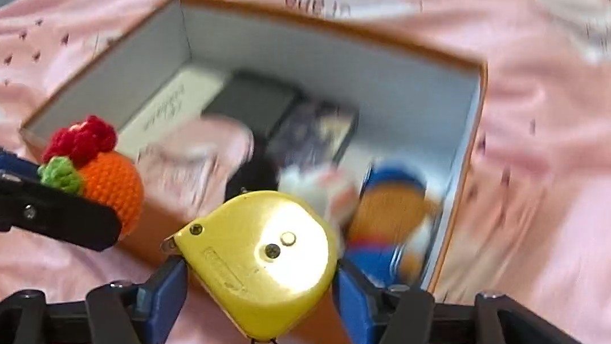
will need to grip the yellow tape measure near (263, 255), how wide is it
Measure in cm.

4.1 centimeters or so.

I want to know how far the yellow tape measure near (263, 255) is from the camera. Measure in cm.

Approximately 12.9 centimeters.

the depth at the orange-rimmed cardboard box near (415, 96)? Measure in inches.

About 13.3 inches from the camera.

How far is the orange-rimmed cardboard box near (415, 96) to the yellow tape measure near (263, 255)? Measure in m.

Around 0.260 meters, point to point.

